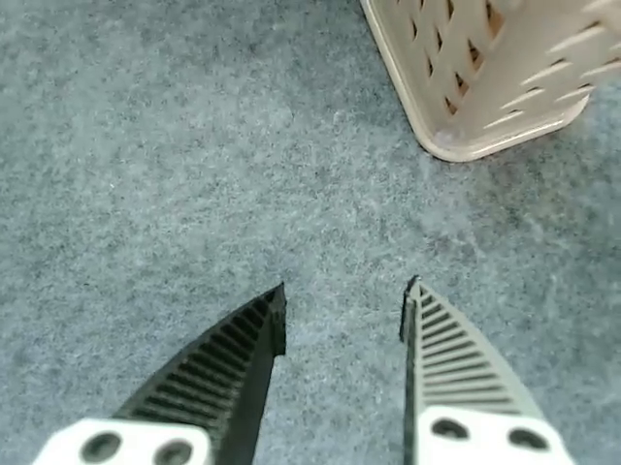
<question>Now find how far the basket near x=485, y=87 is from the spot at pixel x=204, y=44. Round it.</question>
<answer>0.13m</answer>
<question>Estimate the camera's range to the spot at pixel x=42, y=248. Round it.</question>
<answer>0.18m</answer>
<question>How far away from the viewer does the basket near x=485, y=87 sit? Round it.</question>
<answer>0.12m</answer>
